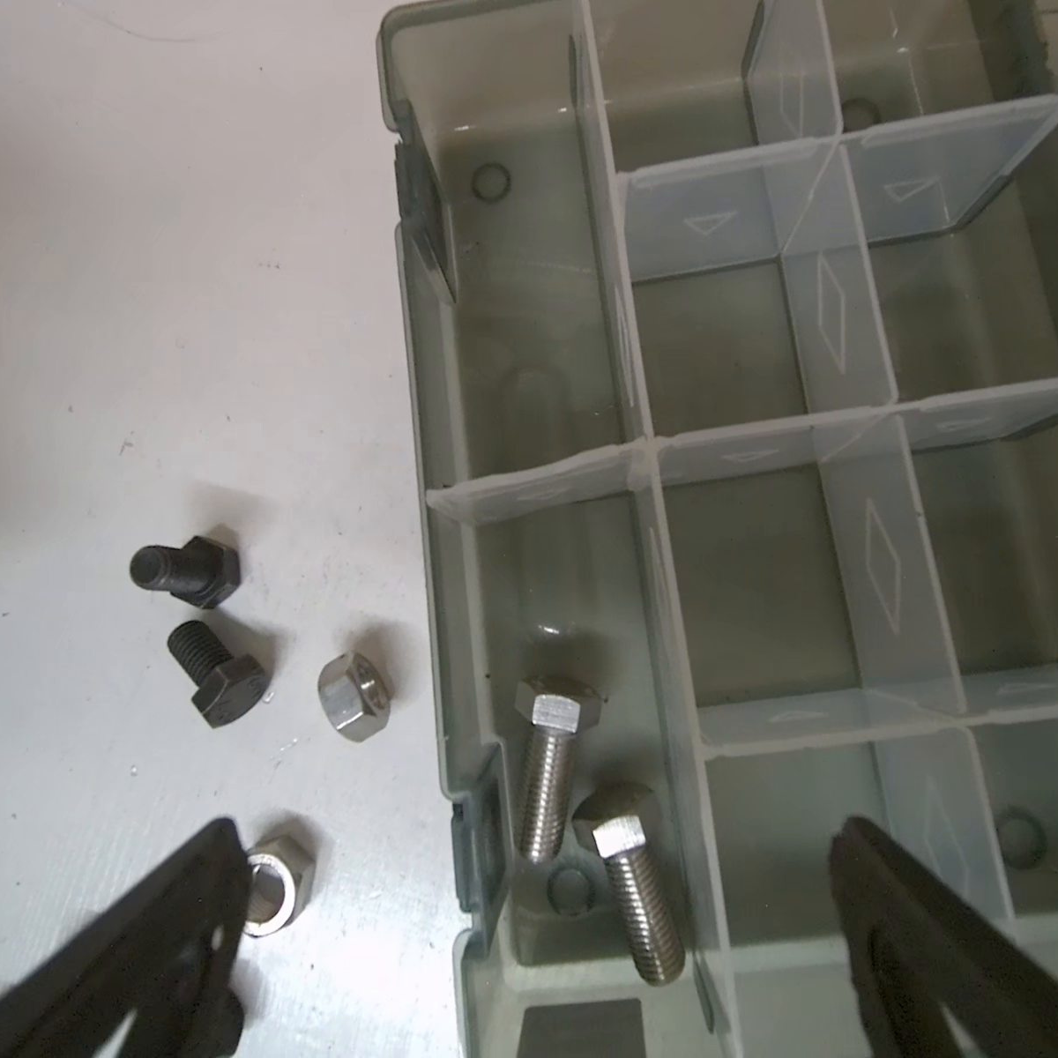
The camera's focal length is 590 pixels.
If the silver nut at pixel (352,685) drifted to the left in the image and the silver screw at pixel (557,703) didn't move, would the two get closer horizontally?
no
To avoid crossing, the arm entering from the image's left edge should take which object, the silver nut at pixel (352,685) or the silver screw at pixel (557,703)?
the silver nut
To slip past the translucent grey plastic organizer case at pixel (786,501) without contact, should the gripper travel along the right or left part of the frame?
left
